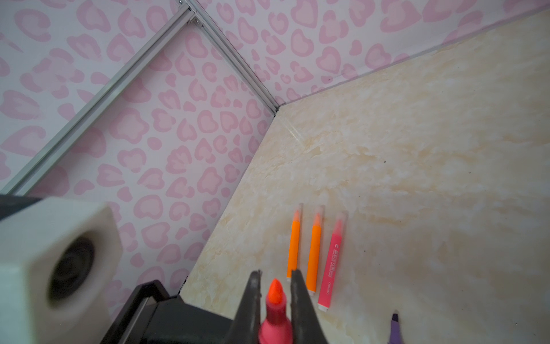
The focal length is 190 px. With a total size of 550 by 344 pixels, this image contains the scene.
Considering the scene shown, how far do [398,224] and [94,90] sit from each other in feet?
2.27

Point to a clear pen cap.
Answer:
(341, 217)

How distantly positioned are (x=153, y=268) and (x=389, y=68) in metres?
0.80

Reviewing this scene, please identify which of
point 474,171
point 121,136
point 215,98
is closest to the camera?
point 474,171

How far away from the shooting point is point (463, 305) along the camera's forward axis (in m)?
0.19

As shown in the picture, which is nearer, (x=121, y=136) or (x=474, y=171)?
(x=474, y=171)

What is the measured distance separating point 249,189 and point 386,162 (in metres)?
0.36

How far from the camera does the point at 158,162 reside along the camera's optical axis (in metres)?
0.56

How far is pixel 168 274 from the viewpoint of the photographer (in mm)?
587

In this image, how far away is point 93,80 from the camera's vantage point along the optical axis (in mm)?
470

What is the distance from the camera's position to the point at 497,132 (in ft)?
0.80

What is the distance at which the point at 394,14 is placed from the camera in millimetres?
399

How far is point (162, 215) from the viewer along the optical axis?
574 mm

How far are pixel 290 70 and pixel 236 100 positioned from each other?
21.7 cm

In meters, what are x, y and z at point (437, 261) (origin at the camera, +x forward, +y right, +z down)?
(0.216, 0.185, 0.093)

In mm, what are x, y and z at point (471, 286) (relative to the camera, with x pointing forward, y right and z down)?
(190, 197, 105)

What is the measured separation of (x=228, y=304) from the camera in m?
0.38

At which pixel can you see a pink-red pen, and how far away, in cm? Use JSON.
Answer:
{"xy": [332, 262], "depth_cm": 28.1}

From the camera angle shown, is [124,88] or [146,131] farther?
[146,131]
